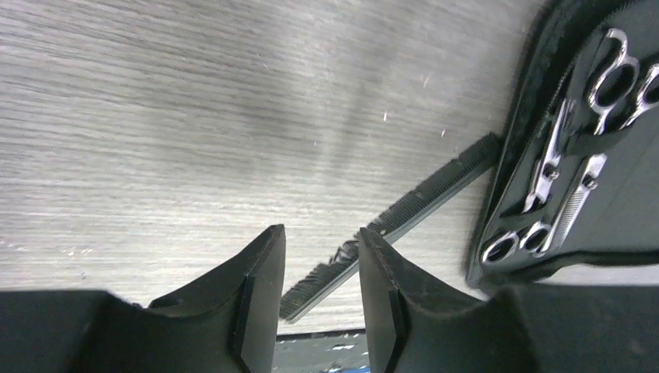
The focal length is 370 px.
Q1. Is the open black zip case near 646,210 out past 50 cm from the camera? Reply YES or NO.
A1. NO

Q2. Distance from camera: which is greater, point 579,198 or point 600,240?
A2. point 600,240

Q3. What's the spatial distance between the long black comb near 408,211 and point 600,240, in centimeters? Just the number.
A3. 18.3

